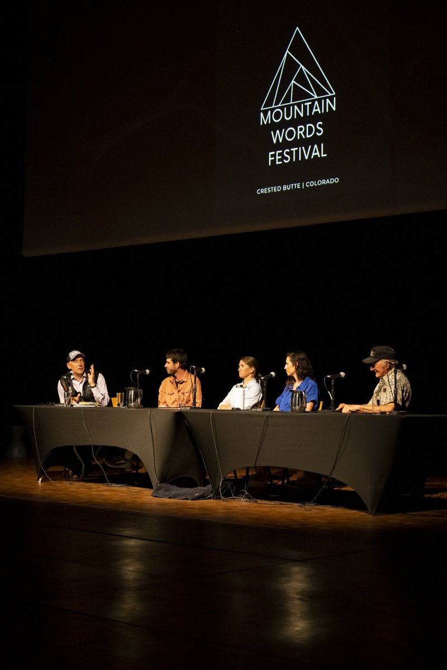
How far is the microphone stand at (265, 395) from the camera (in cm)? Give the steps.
Endpoints: (264, 378), (263, 409)
True size ≈ 22.1 cm
Apparent size = √((264 - 263)² + (409 - 378)²) = 31 px
Focal length ≈ 850 px
Distance = focal length · true size / apparent size = 850 · 22.1 / 31 = 606.0 cm
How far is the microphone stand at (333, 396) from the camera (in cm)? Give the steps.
Endpoints: (333, 378), (332, 410)
True size ≈ 21.1 cm
Apparent size = √((333 - 332)² + (410 - 378)²) = 32 px
Distance = focal length · true size / apparent size = 850 · 21.1 / 32 = 560.5 cm
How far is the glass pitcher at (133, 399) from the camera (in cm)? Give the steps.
Endpoints: (133, 387), (133, 408)
True size ≈ 16.4 cm
Apparent size = 408 - 387 = 21 px
Distance = focal length · true size / apparent size = 850 · 16.4 / 21 = 663.8 cm
